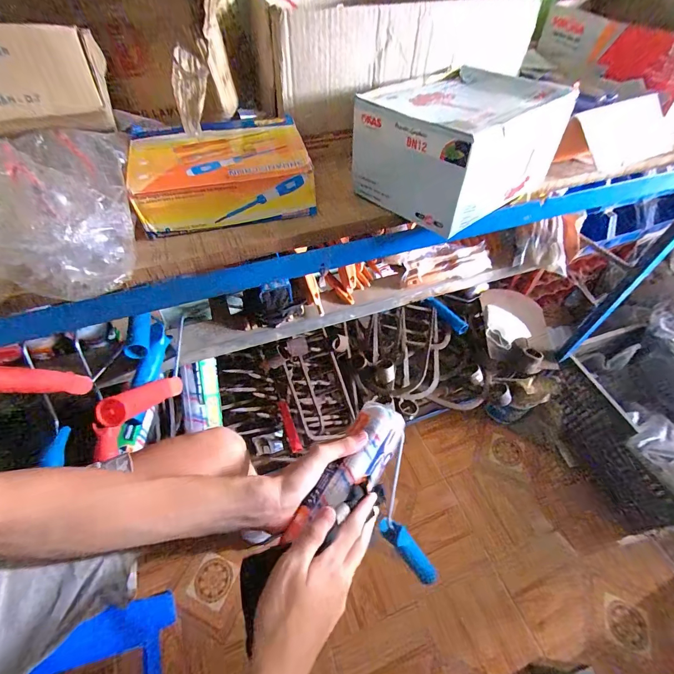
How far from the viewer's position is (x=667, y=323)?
0.984 metres

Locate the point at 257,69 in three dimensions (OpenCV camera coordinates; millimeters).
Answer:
(-94, -314, 420)

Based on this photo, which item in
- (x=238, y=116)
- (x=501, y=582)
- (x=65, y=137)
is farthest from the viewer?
(x=501, y=582)

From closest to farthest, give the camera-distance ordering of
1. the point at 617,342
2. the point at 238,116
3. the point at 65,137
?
the point at 65,137
the point at 238,116
the point at 617,342

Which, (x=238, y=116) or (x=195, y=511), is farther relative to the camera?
(x=238, y=116)

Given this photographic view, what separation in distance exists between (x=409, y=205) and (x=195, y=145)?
0.775ft

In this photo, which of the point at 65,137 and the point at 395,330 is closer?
the point at 65,137

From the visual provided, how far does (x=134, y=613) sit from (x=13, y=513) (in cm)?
46.5

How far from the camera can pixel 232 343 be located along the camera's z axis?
600 mm

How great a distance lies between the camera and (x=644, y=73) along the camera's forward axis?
0.542 meters

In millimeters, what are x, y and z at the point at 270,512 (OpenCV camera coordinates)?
(-69, 182, 371)

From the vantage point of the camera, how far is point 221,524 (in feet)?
1.187

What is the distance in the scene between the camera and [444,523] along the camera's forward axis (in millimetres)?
888

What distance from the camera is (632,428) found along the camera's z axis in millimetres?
866

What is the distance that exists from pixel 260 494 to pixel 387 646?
2.070 ft

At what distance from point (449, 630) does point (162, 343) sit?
83.1 cm

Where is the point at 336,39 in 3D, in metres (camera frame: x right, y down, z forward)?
(0.000, -0.339, 0.406)

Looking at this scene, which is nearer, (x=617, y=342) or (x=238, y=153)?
(x=238, y=153)

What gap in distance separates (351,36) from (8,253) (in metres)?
0.414

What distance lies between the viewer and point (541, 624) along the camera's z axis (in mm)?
761

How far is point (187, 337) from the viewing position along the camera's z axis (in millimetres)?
596

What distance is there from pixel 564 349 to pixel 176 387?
2.917ft

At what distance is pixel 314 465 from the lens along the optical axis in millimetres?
392
